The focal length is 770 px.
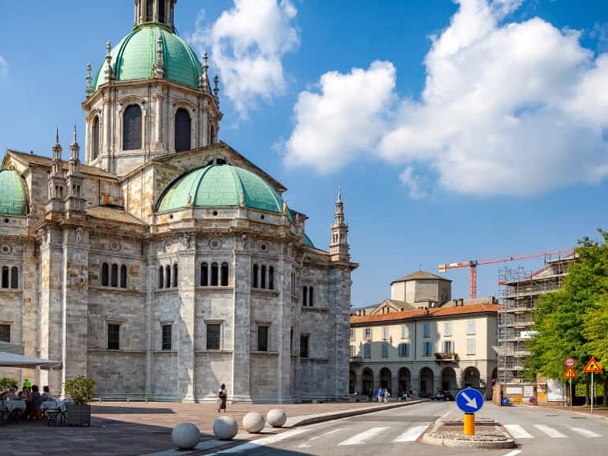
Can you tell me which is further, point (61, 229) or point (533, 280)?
point (533, 280)

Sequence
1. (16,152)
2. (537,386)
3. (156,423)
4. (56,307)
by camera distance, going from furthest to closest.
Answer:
(537,386) > (16,152) > (56,307) > (156,423)

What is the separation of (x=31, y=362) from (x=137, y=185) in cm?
2826

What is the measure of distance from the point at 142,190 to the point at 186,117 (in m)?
9.86

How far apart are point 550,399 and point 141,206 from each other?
121 feet

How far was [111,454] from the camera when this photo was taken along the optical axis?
1909 centimetres

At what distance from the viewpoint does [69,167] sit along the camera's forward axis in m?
51.1

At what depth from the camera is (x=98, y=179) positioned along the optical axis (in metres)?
57.8

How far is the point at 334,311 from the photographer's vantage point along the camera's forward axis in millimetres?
63014

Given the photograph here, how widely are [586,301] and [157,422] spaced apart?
32.9m

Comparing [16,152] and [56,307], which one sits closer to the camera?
[56,307]

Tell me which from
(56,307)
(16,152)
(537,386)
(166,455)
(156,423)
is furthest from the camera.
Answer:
(537,386)

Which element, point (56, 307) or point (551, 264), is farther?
point (551, 264)

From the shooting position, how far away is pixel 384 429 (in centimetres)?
2811

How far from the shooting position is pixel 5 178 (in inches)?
2185

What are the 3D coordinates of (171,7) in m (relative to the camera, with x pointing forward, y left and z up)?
(69.09, 12.09, 20.07)

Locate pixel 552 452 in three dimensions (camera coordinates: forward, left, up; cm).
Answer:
(2009, -641, -578)

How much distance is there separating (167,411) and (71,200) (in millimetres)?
16996

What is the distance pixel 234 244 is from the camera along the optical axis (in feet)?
167

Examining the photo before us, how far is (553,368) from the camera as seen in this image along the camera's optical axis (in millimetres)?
54839

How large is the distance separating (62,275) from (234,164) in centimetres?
1857

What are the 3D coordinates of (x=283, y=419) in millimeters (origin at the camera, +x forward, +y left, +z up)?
(26844, 723, -6622)

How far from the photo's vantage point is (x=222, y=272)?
51013 millimetres
